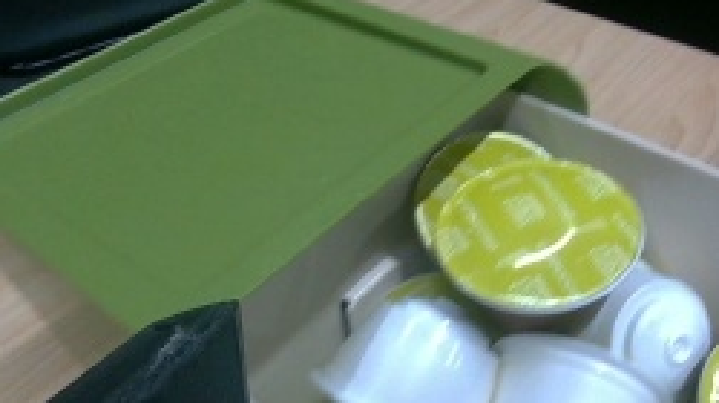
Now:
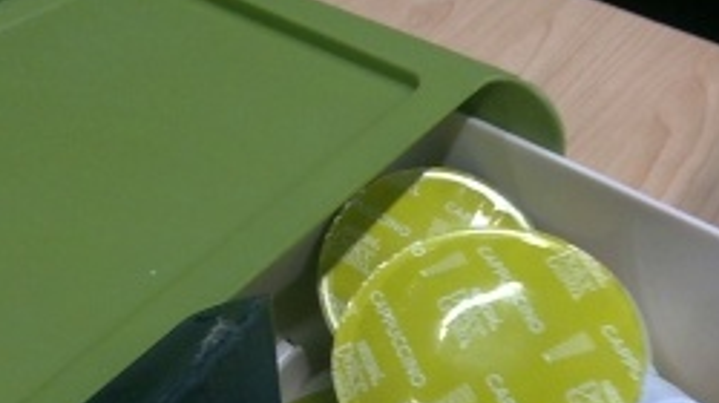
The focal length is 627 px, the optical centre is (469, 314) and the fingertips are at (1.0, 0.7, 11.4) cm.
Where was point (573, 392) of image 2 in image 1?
[593, 250]
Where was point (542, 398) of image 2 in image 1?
[572, 253]
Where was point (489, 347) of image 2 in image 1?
[538, 226]
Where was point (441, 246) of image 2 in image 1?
[504, 171]
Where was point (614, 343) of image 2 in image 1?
[621, 224]
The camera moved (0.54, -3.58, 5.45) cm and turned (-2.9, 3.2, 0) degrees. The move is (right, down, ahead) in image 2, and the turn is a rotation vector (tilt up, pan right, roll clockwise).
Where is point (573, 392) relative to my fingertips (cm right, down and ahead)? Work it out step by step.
Match in image 1: (593, 250)
Lens distortion: small
Corrected for the turn = (593, 250) rotated by (2.9, -3.2, 0) degrees = (558, 218)
Disparity in y = 218 - 392 = -174 px
Pixels from centre = 218 - 314 = -96 px
Depth = (focal length * move down - pixels from centre * move ahead) / disparity = (627 * (-3.58) - (-96) * 5.45) / (-174) = (-2244.66 - (-523.2)) / (-174) = -1721.46 / (-174) = 9.9 cm
Right of the camera = (x - centre x) * depth / focal length = (573 - 469) * 9.9 / 627 = 1.6 cm
Down from the camera = (y - centre y) * depth / focal length = (392 - 314) * 9.9 / 627 = 1.2 cm
From the fingertips = (right, down, depth) - fingertips = (1.6, 1.2, 9.9) - (1.0, 0.7, 11.4) = (0.6, 0.5, -1.5) cm
Would the fingertips close on that exact spot? yes
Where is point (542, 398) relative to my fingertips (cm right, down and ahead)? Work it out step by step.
Match in image 1: (572, 253)
Lens distortion: small
Corrected for the turn = (572, 253) rotated by (2.9, -3.2, 0) degrees = (537, 221)
Disparity in y = 221 - 398 = -177 px
Pixels from centre = 221 - 314 = -93 px
Depth = (focal length * move down - pixels from centre * move ahead) / disparity = (627 * (-3.58) - (-93) * 5.45) / (-177) = (-2244.66 - (-506.85)) / (-177) = -1737.81 / (-177) = 9.8 cm
Right of the camera = (x - centre x) * depth / focal length = (542 - 469) * 9.8 / 627 = 1.1 cm
Down from the camera = (y - centre y) * depth / focal length = (398 - 314) * 9.8 / 627 = 1.3 cm
From the fingertips = (right, down, depth) - fingertips = (1.1, 1.3, 9.8) - (1.0, 0.7, 11.4) = (0.1, 0.6, -1.6) cm
Would the fingertips close on that exact spot? yes
